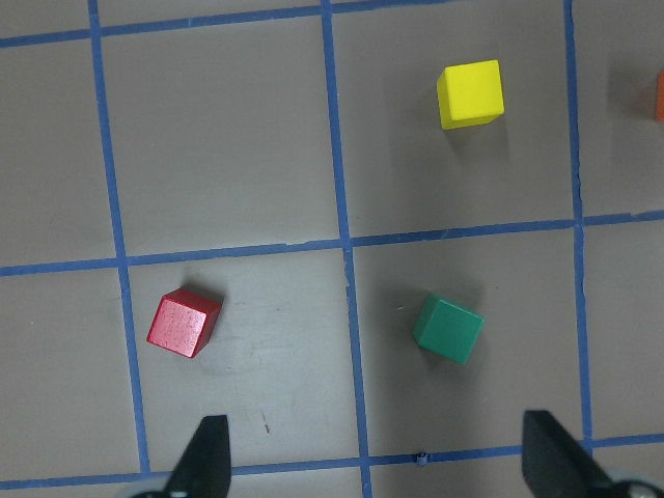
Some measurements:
Q1. Measure the width of the green cube from the image. Use inches.
A1. about 2.3 in

Q2. Wider than 3.6 in? I mean the red block @ <185, 319>. Yes or no?
A2. no

Q3. dist the red block @ <185, 319> to the green cube @ <446, 329>? Use inches.
A3. about 9.9 in

Q4. Estimate depth: the green cube. Use inches.
A4. about 18.1 in

